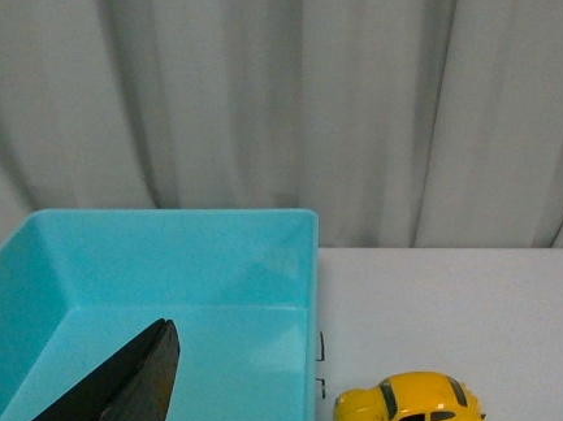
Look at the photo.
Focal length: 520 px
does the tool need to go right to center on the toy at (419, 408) Yes
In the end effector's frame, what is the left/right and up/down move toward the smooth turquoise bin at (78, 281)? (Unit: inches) It's 9.3 inches left and 8.5 inches down.
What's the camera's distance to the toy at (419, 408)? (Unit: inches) Roughly 13.6 inches from the viewpoint.
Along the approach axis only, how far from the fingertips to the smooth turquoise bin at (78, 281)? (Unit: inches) The smooth turquoise bin at (78, 281): 11.7 inches.
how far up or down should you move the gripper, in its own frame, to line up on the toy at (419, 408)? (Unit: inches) Looks like 8.5 inches down.
